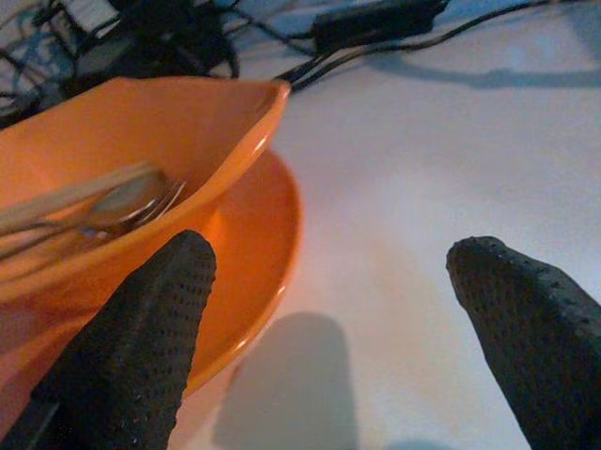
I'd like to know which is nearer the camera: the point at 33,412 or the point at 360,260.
The point at 33,412
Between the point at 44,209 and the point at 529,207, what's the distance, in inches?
Approx. 8.3 inches
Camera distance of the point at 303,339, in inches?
Approx. 5.7 inches
